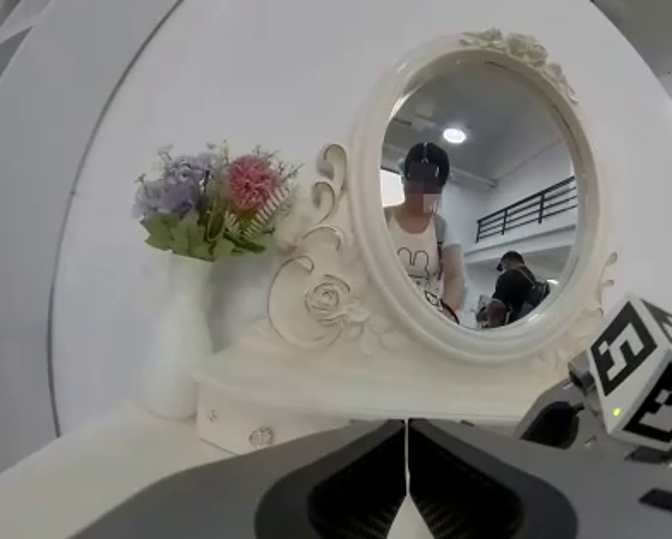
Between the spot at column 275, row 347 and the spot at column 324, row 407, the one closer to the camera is the spot at column 324, row 407.
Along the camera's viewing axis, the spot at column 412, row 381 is 36.5 cm out.
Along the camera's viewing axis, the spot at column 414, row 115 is 42.3 cm out.
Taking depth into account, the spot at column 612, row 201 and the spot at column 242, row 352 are 79.0 cm apart.
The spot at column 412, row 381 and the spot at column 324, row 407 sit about 17.5 cm from each other.
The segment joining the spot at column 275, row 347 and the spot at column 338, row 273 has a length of 14.3 cm.
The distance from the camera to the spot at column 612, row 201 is 36.1 cm.
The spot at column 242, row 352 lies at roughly 36.5 cm from the camera.
